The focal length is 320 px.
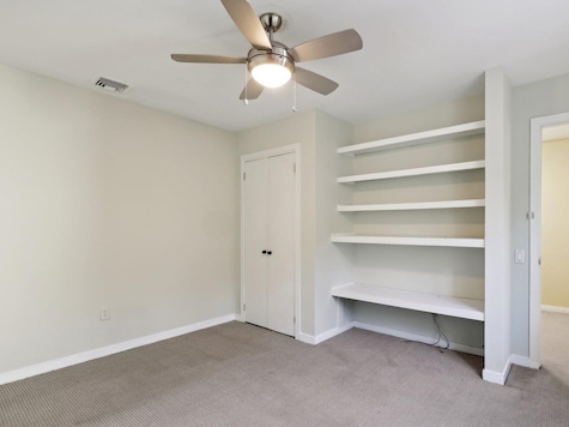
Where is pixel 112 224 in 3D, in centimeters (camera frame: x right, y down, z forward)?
(-168, 12, 336)

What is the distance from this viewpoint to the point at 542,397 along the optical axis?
211 centimetres

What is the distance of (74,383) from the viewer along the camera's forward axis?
106 inches

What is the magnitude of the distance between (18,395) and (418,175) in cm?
394

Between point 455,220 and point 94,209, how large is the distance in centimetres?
356

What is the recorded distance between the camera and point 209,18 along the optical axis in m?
2.06

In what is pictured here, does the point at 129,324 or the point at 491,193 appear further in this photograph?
the point at 129,324

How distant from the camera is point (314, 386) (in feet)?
8.04

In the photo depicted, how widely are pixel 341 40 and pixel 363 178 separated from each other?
197 cm

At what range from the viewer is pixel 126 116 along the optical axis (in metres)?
3.49

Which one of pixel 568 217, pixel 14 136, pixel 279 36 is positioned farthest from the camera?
pixel 568 217

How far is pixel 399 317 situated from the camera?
3.48 meters

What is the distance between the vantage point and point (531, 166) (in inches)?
104

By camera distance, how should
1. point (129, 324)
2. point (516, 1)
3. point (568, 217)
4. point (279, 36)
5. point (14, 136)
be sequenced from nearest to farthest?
point (516, 1)
point (279, 36)
point (14, 136)
point (129, 324)
point (568, 217)

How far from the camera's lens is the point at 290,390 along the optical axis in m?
2.41

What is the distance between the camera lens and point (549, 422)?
1825mm

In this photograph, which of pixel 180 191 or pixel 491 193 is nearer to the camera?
pixel 491 193

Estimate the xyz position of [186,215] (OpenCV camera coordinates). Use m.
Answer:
(-1.14, 0.03, 3.93)

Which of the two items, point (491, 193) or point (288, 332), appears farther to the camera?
point (288, 332)

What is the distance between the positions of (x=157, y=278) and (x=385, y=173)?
2.72 meters

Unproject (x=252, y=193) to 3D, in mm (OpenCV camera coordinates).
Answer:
(-389, -243, 4182)

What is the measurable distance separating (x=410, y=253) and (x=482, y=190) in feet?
3.20

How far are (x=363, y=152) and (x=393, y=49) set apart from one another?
1594 mm
